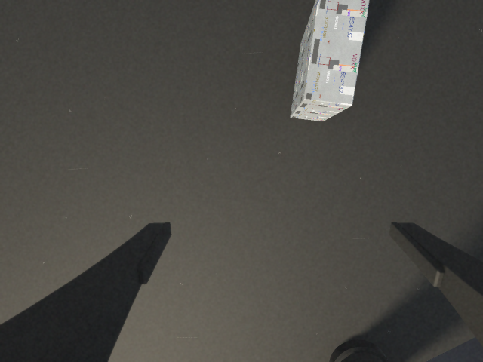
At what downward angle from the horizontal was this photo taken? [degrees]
84°
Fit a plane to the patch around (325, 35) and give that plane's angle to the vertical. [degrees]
90°
